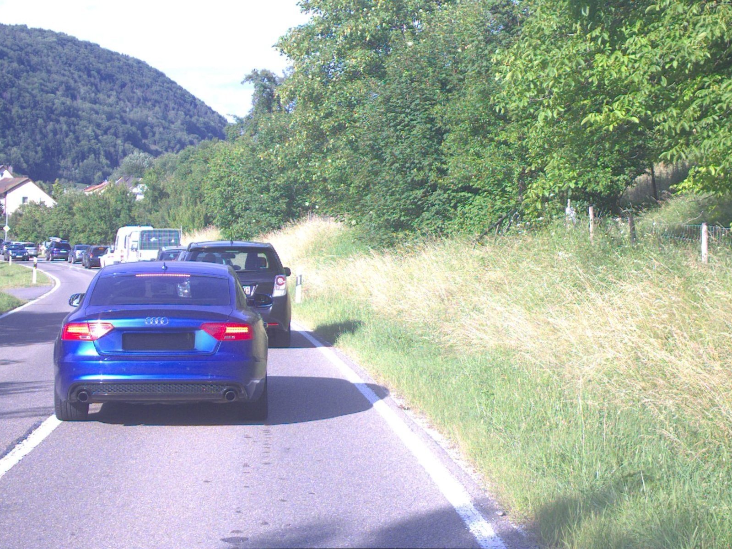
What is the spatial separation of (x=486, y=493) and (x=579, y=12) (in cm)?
1258

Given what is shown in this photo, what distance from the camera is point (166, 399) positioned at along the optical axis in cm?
1247

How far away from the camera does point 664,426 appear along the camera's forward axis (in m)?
11.0

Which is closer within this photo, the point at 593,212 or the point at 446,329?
the point at 446,329

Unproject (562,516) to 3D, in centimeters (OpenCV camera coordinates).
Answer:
(102, 124, 811)

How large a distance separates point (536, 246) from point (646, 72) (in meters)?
12.3

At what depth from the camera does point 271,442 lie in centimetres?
1236

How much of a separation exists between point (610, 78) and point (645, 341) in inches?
356

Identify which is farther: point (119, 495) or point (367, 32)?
point (367, 32)

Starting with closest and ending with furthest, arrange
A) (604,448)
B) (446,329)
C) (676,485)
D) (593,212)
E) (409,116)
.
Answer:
(676,485), (604,448), (446,329), (593,212), (409,116)

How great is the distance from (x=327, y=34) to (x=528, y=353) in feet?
127

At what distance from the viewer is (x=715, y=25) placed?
1771cm

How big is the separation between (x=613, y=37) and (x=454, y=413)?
9.57 metres

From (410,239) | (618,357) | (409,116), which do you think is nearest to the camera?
(618,357)

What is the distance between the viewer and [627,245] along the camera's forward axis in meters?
27.0

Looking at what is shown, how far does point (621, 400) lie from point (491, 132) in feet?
74.6

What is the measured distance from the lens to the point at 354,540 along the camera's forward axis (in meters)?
8.24

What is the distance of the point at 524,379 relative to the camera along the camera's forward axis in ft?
50.9

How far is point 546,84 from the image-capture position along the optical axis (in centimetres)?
2194

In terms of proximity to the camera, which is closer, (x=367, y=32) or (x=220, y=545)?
(x=220, y=545)

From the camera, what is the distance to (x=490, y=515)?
916cm

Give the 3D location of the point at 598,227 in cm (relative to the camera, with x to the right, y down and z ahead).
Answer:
(490, -99, 3305)

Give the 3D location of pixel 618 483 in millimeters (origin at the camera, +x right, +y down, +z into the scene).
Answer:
(1523, 1253, 9455)
